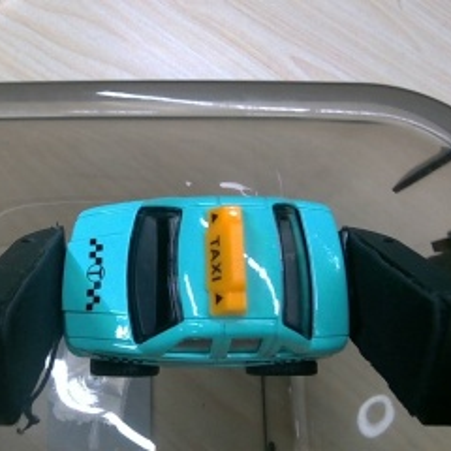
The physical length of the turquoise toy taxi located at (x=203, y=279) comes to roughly 2 in.
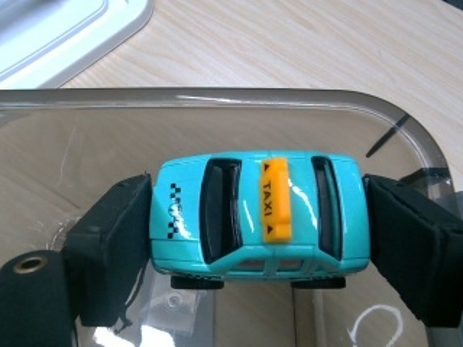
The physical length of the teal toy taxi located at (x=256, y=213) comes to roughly 2 in.
